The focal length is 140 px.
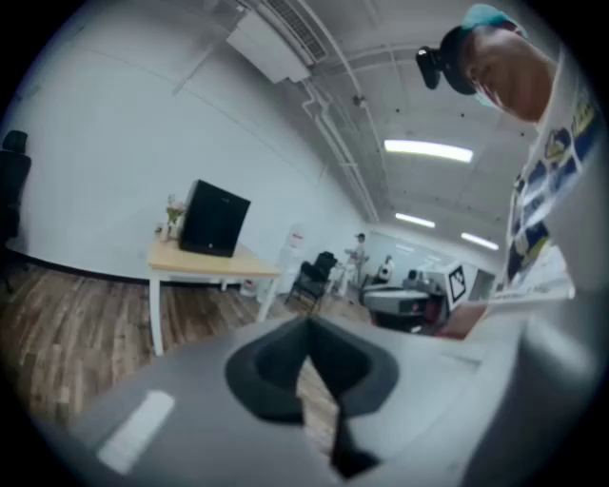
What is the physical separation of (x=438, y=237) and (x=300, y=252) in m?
4.855

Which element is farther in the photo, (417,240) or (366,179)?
(417,240)

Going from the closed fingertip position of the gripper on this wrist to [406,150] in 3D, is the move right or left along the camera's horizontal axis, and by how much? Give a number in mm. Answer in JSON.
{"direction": "right", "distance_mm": 1453}

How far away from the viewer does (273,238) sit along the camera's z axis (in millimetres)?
2416

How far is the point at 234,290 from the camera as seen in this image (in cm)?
195.5

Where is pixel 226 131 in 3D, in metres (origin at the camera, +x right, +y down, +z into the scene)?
(-0.922, -1.330, 1.319)

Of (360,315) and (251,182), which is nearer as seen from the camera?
(251,182)

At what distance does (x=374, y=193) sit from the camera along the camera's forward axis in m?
4.035

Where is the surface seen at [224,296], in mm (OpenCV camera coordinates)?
(-1079, 708, 1708)

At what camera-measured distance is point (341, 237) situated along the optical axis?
439.3cm

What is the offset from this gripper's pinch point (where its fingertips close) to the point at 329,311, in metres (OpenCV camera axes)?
(0.469, 1.249, 2.456)

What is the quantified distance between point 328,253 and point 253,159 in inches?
103.32

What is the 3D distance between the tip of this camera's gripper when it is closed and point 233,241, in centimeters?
111.7

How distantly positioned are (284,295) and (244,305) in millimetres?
961

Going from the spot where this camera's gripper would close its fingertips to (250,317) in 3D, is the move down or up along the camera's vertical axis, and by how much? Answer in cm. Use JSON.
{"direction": "down", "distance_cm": 84.2}

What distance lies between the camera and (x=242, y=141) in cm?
150.1

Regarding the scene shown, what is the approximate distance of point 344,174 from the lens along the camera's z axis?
353.5 centimetres

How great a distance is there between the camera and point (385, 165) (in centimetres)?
335.5

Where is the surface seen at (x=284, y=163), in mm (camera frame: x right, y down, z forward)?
(-315, -1286, 2097)

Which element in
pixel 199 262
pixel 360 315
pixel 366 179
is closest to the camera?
pixel 199 262

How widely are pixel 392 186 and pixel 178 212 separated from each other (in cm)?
536.5

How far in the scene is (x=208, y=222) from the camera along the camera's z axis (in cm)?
87.8

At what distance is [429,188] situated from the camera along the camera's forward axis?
315.4 centimetres

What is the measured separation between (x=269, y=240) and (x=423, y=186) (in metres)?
4.388

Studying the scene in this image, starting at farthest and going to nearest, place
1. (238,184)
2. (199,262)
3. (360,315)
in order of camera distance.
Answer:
(360,315) → (238,184) → (199,262)

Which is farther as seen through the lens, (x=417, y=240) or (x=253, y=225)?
(x=417, y=240)

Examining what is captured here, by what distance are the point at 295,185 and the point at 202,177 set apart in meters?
1.505
